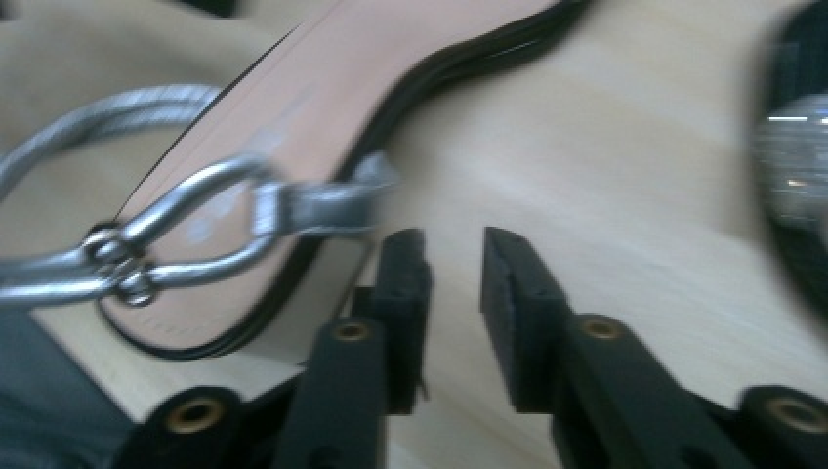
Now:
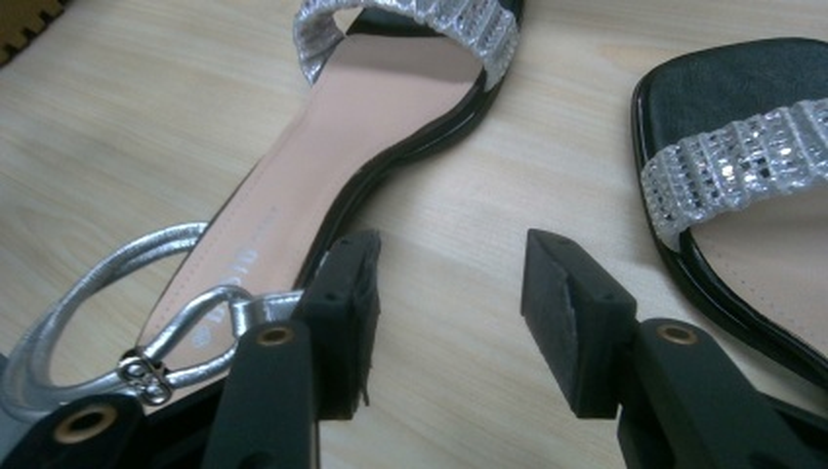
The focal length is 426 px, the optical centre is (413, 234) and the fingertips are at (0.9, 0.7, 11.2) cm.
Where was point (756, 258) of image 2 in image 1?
out of view
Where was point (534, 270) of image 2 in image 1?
[801, 270]
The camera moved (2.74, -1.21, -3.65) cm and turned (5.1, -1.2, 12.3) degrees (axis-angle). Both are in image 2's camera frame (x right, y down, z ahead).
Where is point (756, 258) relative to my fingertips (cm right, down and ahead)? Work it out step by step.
Match in image 1: out of view, so can't triangulate
Depth by eye ~ 14.5 cm
Right of the camera ~ 11.8 cm
Down from the camera ~ 0.9 cm
From the fingertips = (right, down, depth) - fingertips = (11.8, 0.9, 14.5) - (0.9, 0.7, 11.2) = (10.9, 0.2, 3.3) cm
Is that point where the fingertips would close? no
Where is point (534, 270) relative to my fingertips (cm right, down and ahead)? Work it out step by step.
Match in image 1: (801, 270)
Lens distortion: small
With the camera's turn undone = (801, 270) rotated by (-5.1, 1.2, -12.3) degrees = (822, 223)
Disparity in x = 822 - 534 = 288 px
Pixels from centre = 822 - 413 = 409 px
Depth = (focal length * move right - pixels from centre * move ahead) / disparity = (426 * 2.74 - 409 * (-3.65)) / 288 = (1167.24 - (-1492.85)) / 288 = 2660.09 / 288 = 9.2 cm
Right of the camera = (x - centre x) * depth / focal length = (534 - 413) * 9.2 / 426 = 2.6 cm
Down from the camera = (y - centre y) * depth / focal length = (270 - 234) * 9.2 / 426 = 0.8 cm
From the fingertips = (right, down, depth) - fingertips = (2.6, 0.8, 9.2) - (0.9, 0.7, 11.2) = (1.7, 0.1, -2.0) cm
Is that point where the fingertips would close? yes
